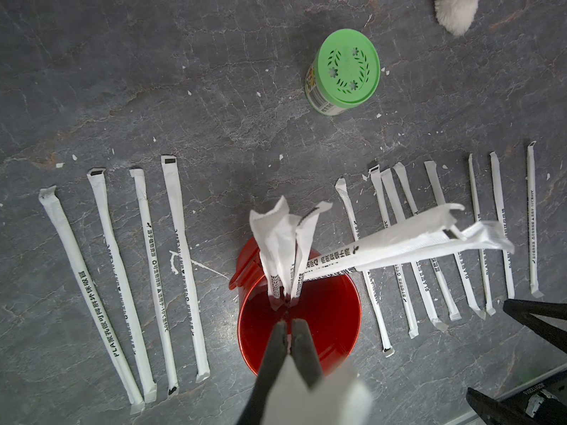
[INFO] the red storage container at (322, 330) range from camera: 21.4 cm
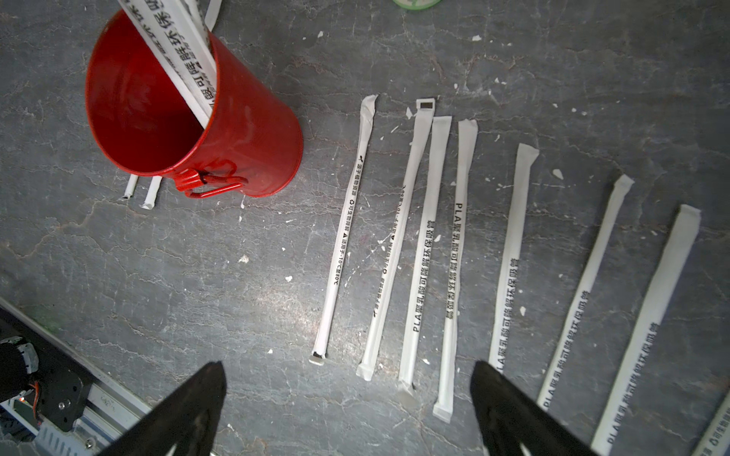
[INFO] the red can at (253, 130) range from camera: 16.9 cm
